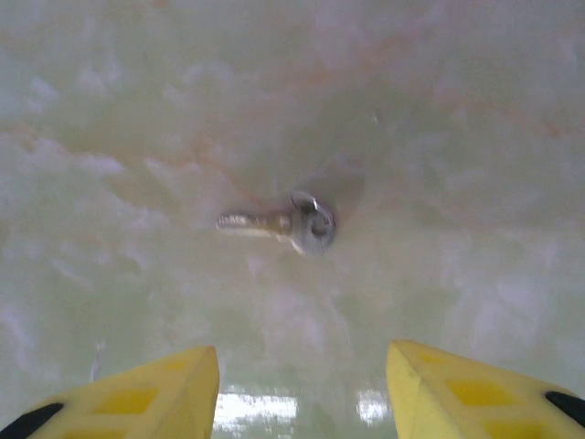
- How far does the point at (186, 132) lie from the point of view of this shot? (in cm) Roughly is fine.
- The depth is 13 cm.
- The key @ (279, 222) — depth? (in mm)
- The key @ (279, 222) sits about 131 mm away.
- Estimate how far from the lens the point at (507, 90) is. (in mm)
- The camera is 119 mm from the point at (507, 90).
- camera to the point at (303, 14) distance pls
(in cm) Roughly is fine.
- About 12 cm.
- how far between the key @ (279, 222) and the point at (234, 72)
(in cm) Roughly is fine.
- My estimate is 6 cm.
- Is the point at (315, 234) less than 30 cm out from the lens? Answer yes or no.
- yes
